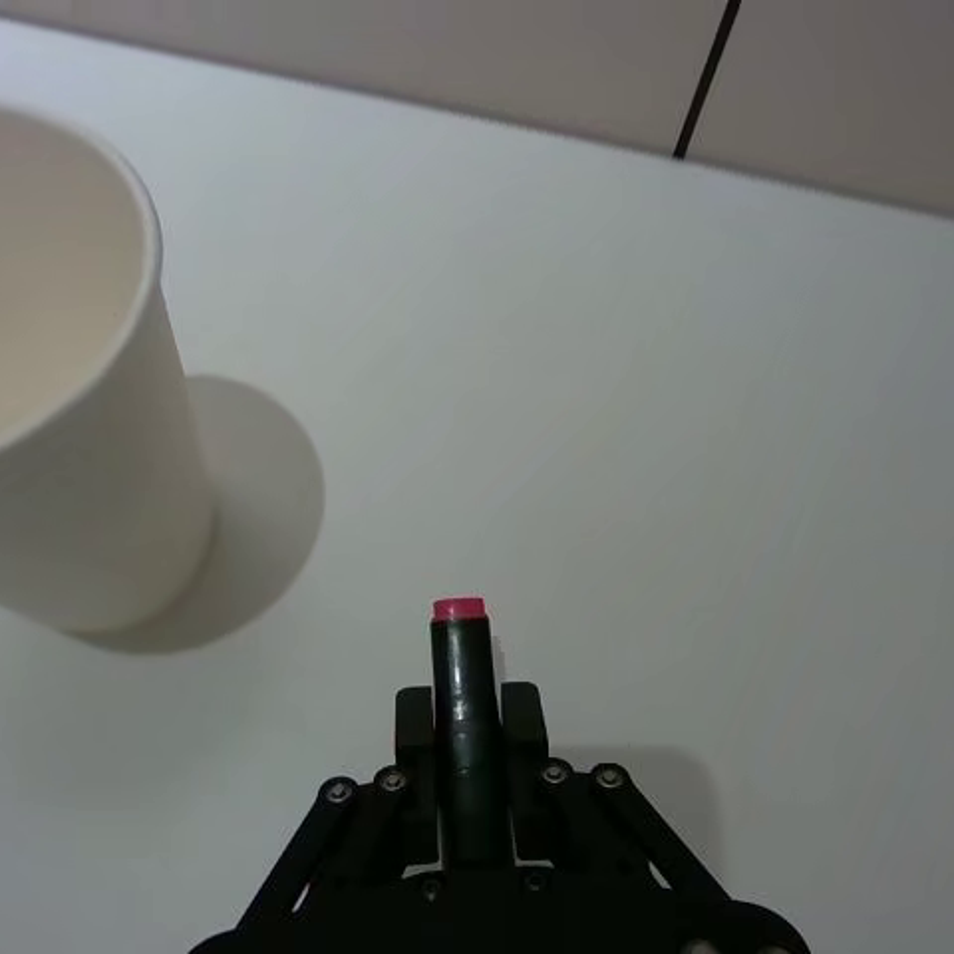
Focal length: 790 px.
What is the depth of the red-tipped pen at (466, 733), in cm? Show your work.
True size ≈ 1.3 cm
Opposite edges: (436, 736), (500, 731)
Size in the image = √((500 − 436)² + (736 − 731)²) = 64 px
Distance = focal length × true size / size in the image = 790 × 1.3 / 64 = 16.0 cm
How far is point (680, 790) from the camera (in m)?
0.219
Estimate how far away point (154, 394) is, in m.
0.151
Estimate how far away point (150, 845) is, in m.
0.203
